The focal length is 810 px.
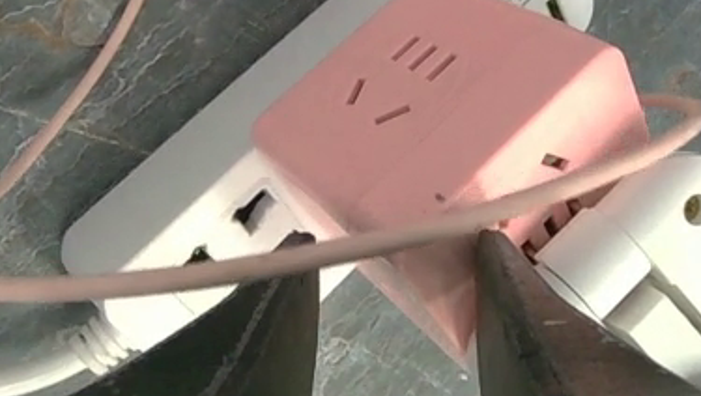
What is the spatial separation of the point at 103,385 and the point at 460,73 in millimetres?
94

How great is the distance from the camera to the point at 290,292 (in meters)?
0.113

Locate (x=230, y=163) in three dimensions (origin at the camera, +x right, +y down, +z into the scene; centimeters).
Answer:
(-2.7, -0.8, 19.0)

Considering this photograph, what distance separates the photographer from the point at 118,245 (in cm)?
18.7

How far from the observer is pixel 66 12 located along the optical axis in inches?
7.47

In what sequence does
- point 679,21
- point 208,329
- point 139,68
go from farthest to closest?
1. point 679,21
2. point 139,68
3. point 208,329

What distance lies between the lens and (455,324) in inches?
6.03

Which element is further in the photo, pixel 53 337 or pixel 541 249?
pixel 53 337

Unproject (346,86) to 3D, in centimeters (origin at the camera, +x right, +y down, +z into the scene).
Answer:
(-0.1, -2.3, 16.5)

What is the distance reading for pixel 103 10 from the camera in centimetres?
19.4

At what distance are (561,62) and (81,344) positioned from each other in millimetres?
133

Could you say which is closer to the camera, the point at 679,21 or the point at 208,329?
the point at 208,329

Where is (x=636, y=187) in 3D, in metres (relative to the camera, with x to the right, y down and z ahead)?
(0.054, -0.002, 0.148)

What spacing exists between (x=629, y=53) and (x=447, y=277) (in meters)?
0.184

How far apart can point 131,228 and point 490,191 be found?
0.089 meters

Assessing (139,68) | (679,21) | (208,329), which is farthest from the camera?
(679,21)

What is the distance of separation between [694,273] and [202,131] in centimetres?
12.0

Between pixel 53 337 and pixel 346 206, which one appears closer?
pixel 346 206

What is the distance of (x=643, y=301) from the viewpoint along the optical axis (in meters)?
0.149

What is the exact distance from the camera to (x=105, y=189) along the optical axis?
0.681ft

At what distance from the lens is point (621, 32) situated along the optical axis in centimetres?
29.0

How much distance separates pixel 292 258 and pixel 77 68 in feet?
0.319

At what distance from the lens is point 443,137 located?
14.7 centimetres
